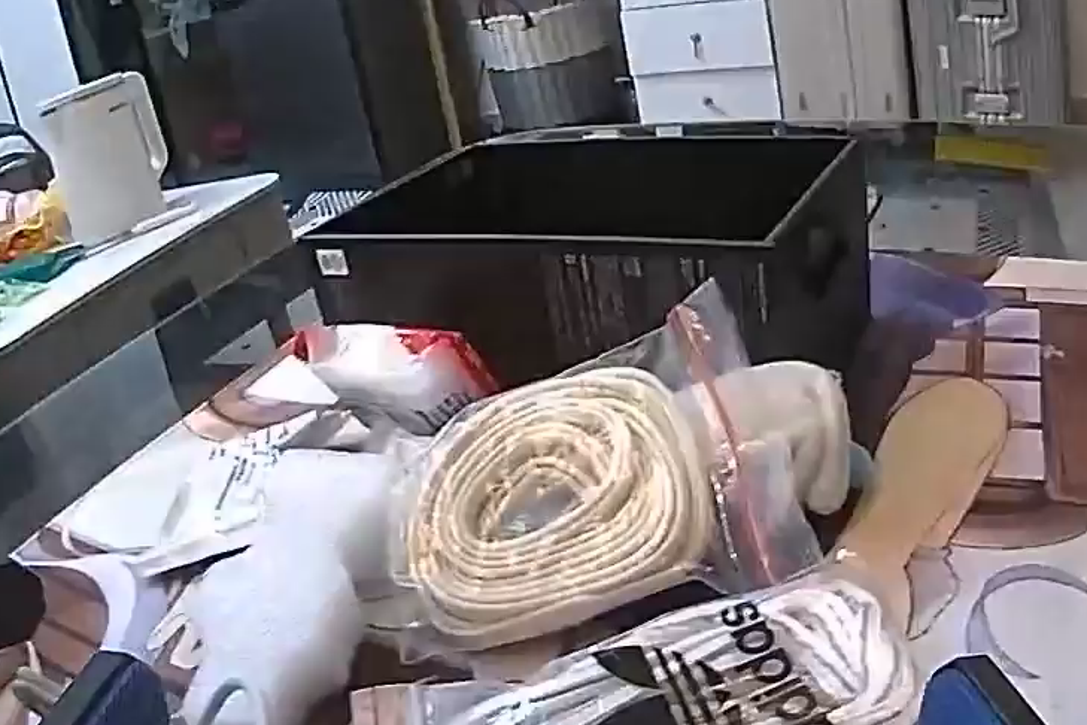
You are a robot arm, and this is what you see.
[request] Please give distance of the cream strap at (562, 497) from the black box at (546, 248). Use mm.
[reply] 81 mm
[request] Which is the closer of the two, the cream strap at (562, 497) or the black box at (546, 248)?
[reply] the cream strap
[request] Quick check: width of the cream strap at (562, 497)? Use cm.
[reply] 7.9 cm
